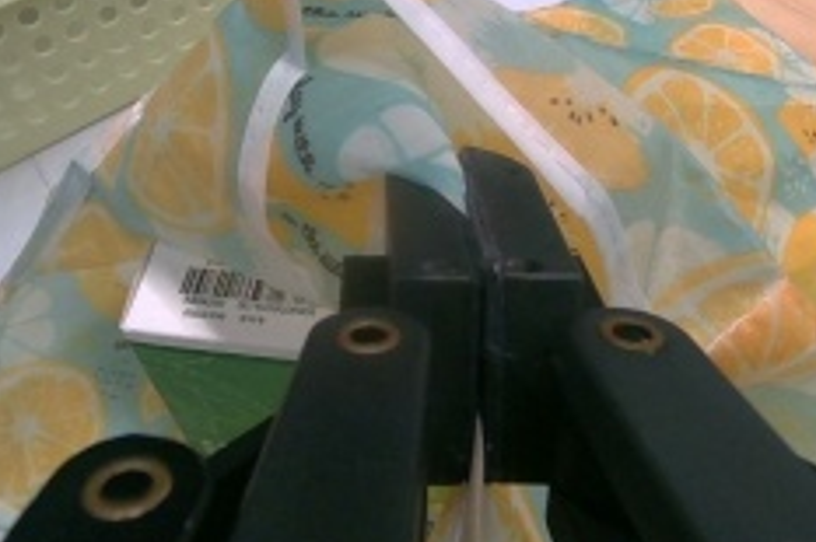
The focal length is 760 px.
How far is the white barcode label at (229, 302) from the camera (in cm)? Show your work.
Real size ≈ 1.8 cm
Edge pixels: (213, 349), (240, 273)
Size in the image = √((240 - 213)² + (349 - 273)²) = 81 px
Distance = focal length · real size / size in the image = 760 · 1.8 / 81 = 16.9 cm
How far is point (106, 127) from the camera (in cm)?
36.2
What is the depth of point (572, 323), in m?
0.076
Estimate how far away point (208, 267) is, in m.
0.183
